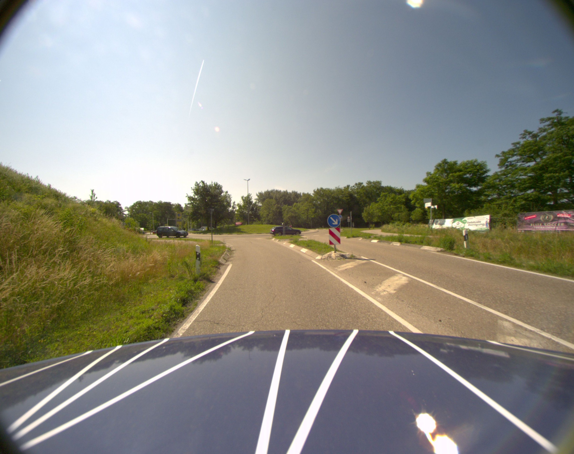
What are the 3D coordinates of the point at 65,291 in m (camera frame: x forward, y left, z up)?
(3.77, 4.16, -1.15)

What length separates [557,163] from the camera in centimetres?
3310

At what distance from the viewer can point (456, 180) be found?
74.4 ft

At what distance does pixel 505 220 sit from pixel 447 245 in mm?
13912

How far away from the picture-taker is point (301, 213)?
70.9 m

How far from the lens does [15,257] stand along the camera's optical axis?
4.61m

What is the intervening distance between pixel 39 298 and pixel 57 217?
21.9 feet

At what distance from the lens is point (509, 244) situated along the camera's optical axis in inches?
370

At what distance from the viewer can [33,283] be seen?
376cm

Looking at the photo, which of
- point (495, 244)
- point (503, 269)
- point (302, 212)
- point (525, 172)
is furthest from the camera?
point (302, 212)

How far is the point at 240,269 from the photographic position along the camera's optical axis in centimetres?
800

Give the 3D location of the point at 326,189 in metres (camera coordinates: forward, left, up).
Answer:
(75.16, -14.51, 14.71)

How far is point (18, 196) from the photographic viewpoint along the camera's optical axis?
806 centimetres

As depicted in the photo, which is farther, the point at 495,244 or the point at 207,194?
the point at 207,194

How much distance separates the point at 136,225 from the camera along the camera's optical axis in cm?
1626

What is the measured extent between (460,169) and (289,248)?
78.8 feet

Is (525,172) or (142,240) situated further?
(525,172)

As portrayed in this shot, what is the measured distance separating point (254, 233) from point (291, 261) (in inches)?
943

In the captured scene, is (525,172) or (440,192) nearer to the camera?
(440,192)

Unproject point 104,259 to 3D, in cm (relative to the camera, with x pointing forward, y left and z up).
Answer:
(648, 590, -96)

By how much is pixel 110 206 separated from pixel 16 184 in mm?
31147

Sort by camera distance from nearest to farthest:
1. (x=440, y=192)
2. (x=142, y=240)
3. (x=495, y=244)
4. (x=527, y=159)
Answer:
(x=495, y=244)
(x=142, y=240)
(x=440, y=192)
(x=527, y=159)

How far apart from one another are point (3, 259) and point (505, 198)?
5295cm
